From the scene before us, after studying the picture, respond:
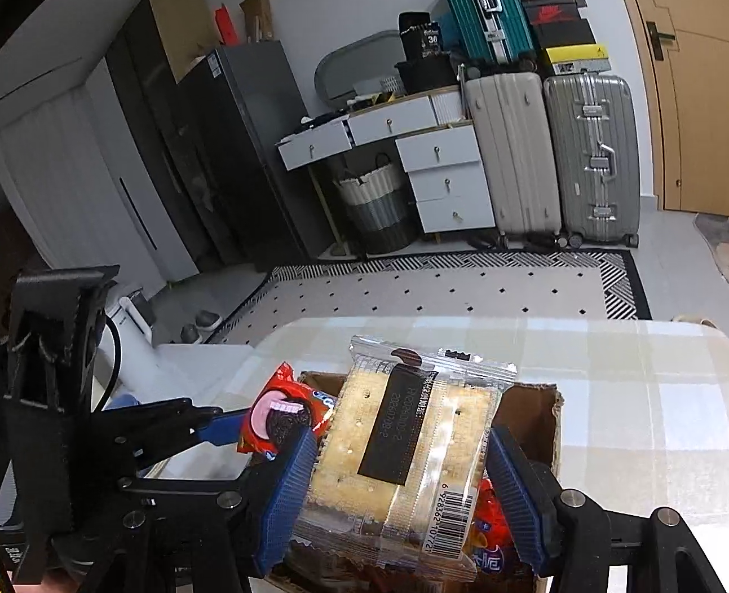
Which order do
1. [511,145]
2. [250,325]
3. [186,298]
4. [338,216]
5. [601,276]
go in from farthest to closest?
[186,298], [338,216], [250,325], [511,145], [601,276]

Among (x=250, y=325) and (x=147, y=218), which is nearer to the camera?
(x=250, y=325)

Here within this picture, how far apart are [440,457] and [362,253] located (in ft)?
6.927

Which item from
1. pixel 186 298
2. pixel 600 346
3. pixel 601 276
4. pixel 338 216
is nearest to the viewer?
pixel 600 346

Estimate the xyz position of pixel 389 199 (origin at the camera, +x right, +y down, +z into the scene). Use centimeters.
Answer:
(13.5, -56.9, 196.6)

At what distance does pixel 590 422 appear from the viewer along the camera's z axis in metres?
0.258

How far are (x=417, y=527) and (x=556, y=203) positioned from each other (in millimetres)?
1748

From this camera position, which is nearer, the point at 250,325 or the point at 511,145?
the point at 511,145

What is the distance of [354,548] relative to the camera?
0.098 m

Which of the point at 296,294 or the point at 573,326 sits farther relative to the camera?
the point at 296,294

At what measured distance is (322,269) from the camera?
2.240 metres

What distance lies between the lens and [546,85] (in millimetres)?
1185

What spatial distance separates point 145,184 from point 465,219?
2.976m

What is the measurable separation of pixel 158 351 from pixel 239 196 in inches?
62.70

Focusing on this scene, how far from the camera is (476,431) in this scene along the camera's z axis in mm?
116

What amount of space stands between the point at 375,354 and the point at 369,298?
156.9cm

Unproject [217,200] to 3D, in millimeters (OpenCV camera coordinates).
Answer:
(-1173, -798, 2527)

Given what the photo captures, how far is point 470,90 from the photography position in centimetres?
136.1

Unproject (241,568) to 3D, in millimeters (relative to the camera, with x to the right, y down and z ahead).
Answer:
(-28, 55, 52)

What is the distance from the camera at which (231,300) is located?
2.353 m

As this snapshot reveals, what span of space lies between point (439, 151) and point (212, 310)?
5.953 ft

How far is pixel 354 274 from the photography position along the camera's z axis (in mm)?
2002

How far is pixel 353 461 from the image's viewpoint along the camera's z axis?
0.118 meters
